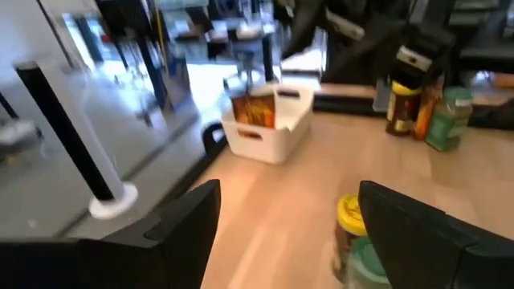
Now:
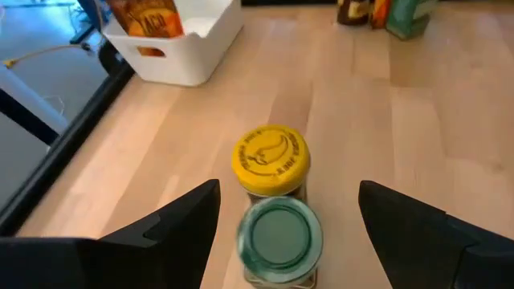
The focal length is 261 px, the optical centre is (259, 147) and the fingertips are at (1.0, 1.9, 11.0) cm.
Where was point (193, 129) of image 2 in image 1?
[276, 195]
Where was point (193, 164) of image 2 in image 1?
[277, 219]
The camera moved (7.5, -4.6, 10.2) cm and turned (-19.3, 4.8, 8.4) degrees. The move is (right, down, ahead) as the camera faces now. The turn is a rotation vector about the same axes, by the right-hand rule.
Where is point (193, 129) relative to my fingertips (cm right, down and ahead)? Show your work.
Match in image 1: (276, 195)
Lens distortion: small
Without the rotation = (276, 195) rotated by (19.3, -4.8, -8.4) degrees = (254, 105)
Shift in x = 254 − 193 = 61 px
Pixels from centre = 254 − 259 = -5 px
Depth = (focal length × move right − pixels from centre × move ahead) / shift = (261 × 7.5 − (-5) × 10.2) / 61 = (1957.5 − (-51)) / 61 = 2008.5 / 61 = 32.9 cm
Right of the camera = (x − centre x) × depth / focal length = (193 − 259) × 32.9 / 261 = -8.3 cm
Down from the camera = (y − centre y) × depth / focal length = (129 − 147) × 32.9 / 261 = -2.3 cm
Offset = (right, down, depth) − fingertips = (-8.3, -2.3, 32.9) − (1.0, 1.9, 11.0) = (-9.3, -4.2, 21.9) cm
Between the fingers? no
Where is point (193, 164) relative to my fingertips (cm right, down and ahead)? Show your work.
Match in image 1: (277, 219)
Lens distortion: small
Without the rotation = (277, 219) rotated by (19.3, -4.8, -8.4) degrees = (258, 128)
Shift in x = 258 − 193 = 65 px
Pixels from centre = 258 − 259 = -1 px
Depth = (focal length × move right − pixels from centre × move ahead) / shift = (261 × 7.5 − (-1) × 10.2) / 65 = (1957.5 − (-10.2)) / 65 = 1967.7 / 65 = 30.3 cm
Right of the camera = (x − centre x) × depth / focal length = (193 − 259) × 30.3 / 261 = -7.7 cm
Down from the camera = (y − centre y) × depth / focal length = (164 − 147) × 30.3 / 261 = 2.0 cm
Offset = (right, down, depth) − fingertips = (-7.7, 2.0, 30.3) − (1.0, 1.9, 11.0) = (-8.7, 0.1, 19.3) cm
Between the fingers? no
